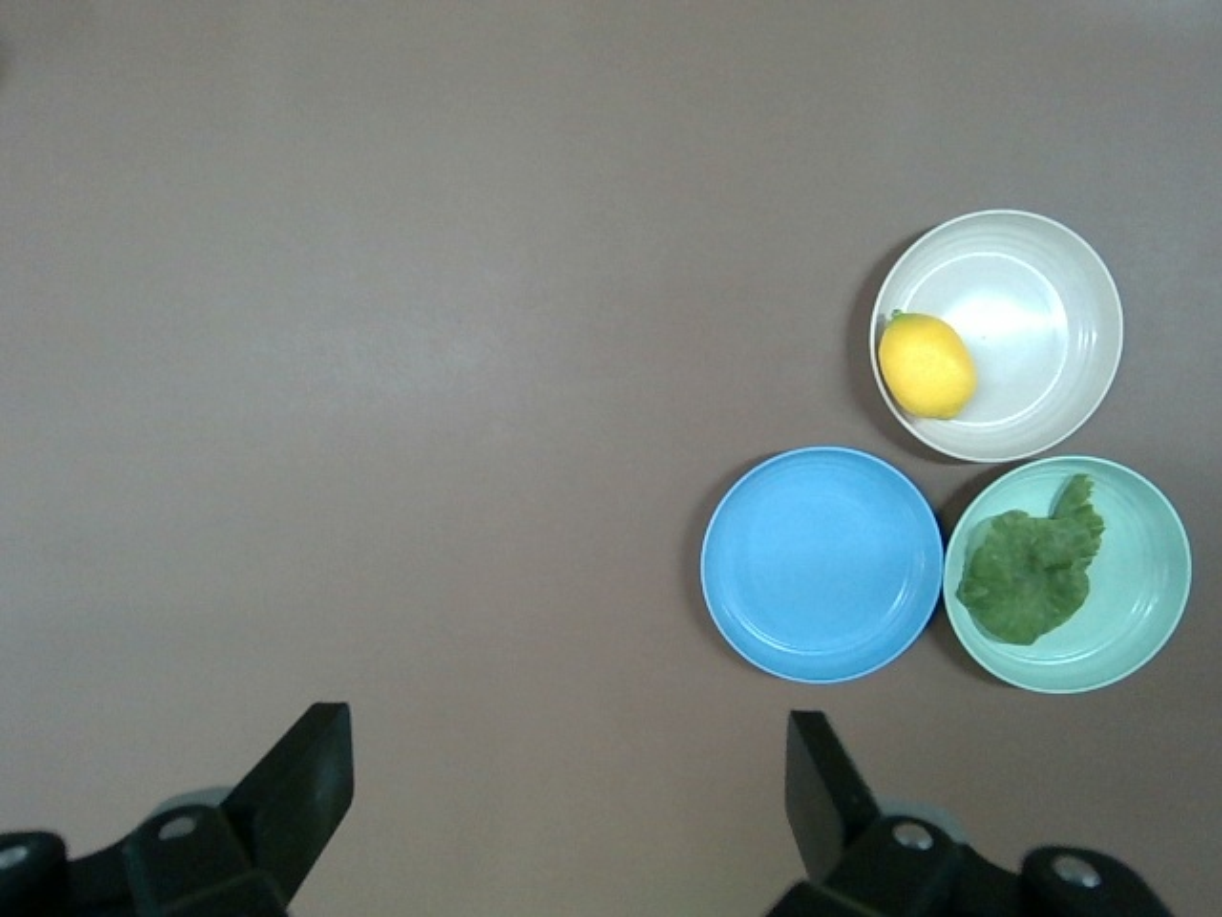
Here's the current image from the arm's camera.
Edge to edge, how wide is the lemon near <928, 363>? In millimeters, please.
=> about 69 millimeters
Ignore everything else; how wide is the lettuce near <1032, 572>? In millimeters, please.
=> about 129 millimeters
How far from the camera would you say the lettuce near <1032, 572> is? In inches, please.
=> about 23.9 inches
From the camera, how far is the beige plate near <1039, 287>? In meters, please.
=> about 0.596 meters
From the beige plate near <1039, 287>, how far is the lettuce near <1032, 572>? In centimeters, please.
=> about 23.3 centimeters
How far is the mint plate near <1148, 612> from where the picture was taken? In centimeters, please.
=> about 60.9 centimeters
